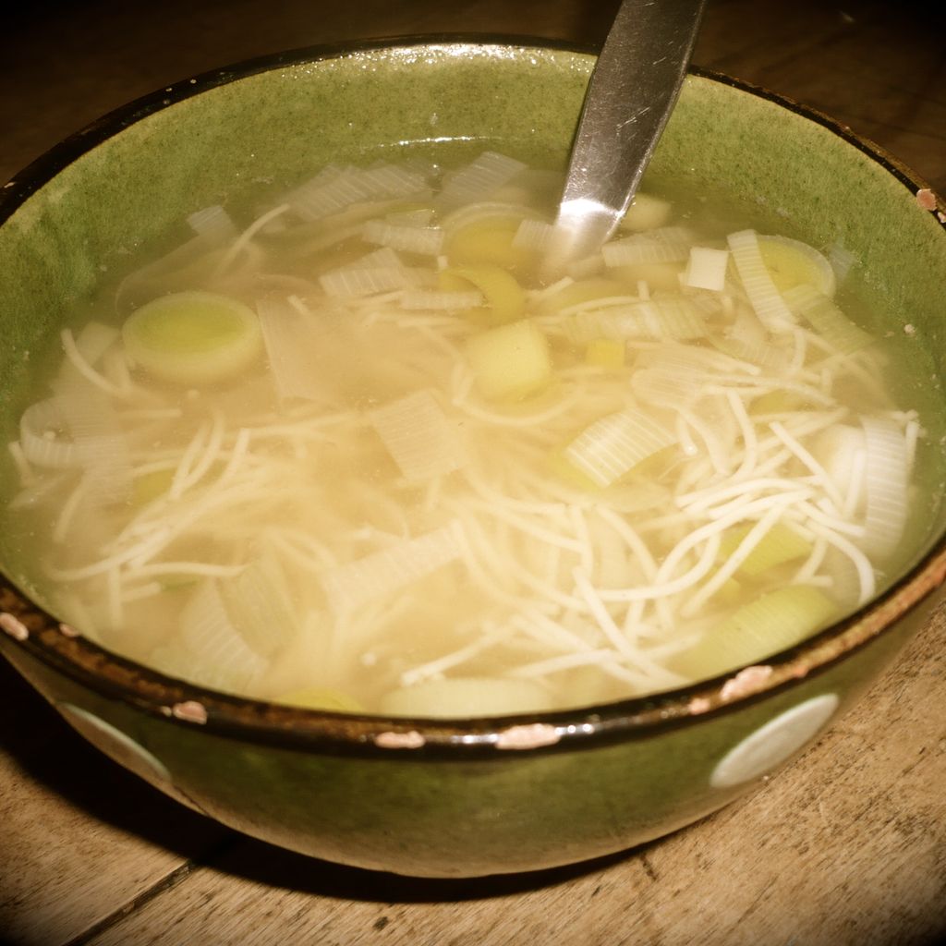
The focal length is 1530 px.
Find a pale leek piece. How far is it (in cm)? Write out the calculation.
Pixel: (467, 697)
Opposite edges: (382, 701), (549, 696)
Apparent span = sqrt((549 - 382)^2 + (701 - 696)^2) = 167 px
Physical span: about 2.3 cm
Depth = focal length * physical span / apparent span = 1530 * 2.3 / 167 = 21.1 cm
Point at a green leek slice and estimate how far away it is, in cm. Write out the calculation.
Pixel: (193, 338)
Opposite edges: (122, 338), (261, 338)
Apparent span = 261 - 122 = 139 px
Physical span: about 2.4 cm
Depth = focal length * physical span / apparent span = 1530 * 2.4 / 139 = 26.4 cm
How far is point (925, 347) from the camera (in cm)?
25.0
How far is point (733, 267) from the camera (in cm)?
28.2
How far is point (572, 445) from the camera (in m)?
0.246
